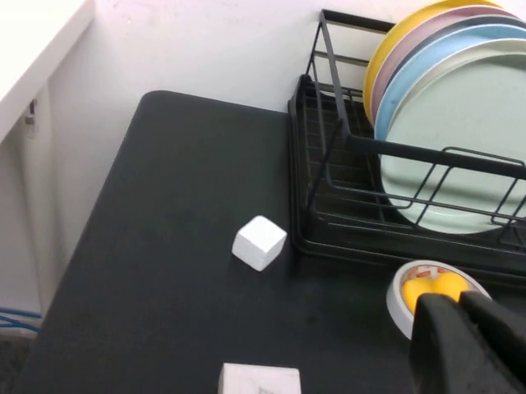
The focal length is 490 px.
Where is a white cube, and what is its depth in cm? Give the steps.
Location: (260, 240)
Opposite edges: (244, 262), (272, 223)
Span in the image = √((272 − 244)² + (262 − 223)²) = 48 px
True span ≈ 4.5 cm
Depth = focal length × true span / span in the image = 490 × 4.5 / 48 = 45.9 cm
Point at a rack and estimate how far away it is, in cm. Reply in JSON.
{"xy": [346, 219], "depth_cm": 48.3}
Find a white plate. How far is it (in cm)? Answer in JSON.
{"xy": [470, 108], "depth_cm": 50.2}
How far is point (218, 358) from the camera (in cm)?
38.1
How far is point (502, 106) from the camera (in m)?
0.50
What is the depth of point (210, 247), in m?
0.47
